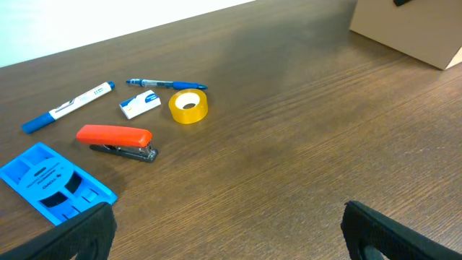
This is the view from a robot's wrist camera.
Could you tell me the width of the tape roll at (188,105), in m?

Something like 0.050 m.

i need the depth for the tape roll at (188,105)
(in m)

Depth: 0.328 m.

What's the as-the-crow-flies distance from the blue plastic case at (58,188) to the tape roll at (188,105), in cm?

Estimated: 17.5 cm.

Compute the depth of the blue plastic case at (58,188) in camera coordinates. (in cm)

It's roughly 23.5 cm from the lens.

